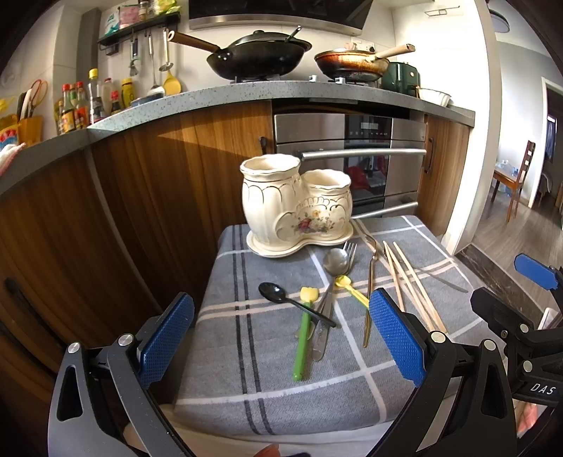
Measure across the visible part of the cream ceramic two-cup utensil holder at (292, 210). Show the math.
True size: about 16.3 cm
Edges: (243, 207), (351, 199)
Size in the image = sqrt((351 - 243)^2 + (207 - 199)^2) = 108 px
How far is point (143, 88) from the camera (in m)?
0.674
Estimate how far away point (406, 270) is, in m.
0.307
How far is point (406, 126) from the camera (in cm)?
58.6
